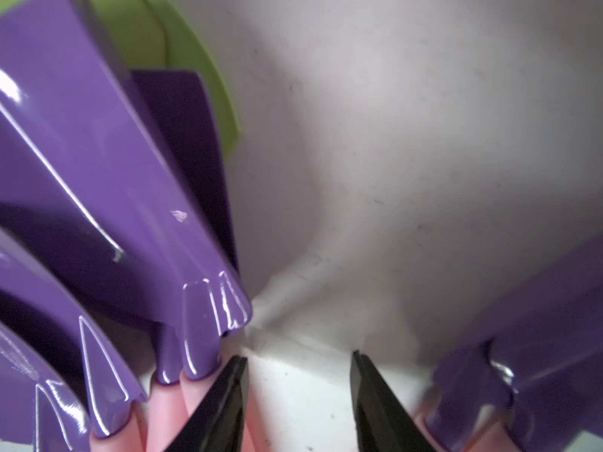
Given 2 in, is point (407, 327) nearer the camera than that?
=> no
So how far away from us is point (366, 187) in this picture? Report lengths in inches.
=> 3.2 in
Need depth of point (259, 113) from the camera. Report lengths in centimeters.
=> 7.6 cm
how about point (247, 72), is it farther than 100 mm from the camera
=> no
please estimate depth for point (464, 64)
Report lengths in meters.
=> 0.070 m
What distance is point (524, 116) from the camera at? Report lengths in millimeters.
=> 72 mm
